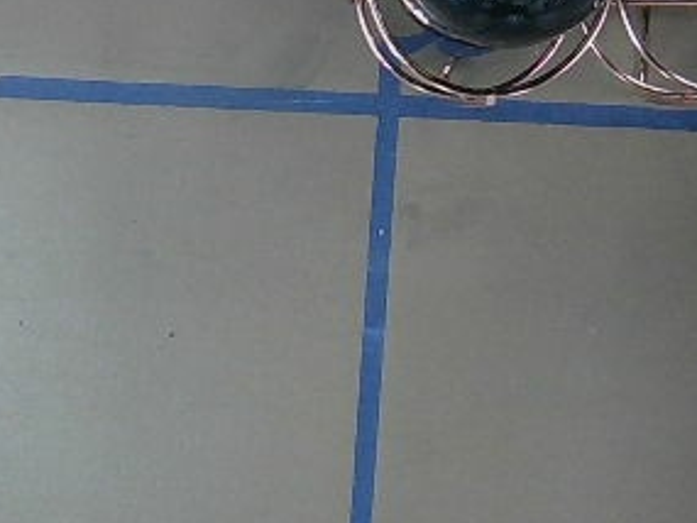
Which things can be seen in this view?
Blue tape strips, a gray surface, a copper-colored wire rack, and a dark rounded object
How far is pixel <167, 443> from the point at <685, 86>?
27.7 cm
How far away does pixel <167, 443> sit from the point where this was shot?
52.5 cm
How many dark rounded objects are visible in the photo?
There is one dark rounded object.
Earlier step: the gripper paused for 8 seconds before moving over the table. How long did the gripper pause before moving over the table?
8 seconds
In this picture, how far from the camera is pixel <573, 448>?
53.0 cm
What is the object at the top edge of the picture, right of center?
It is a dark, rounded object sitting in a shiny copper-colored wire holder.
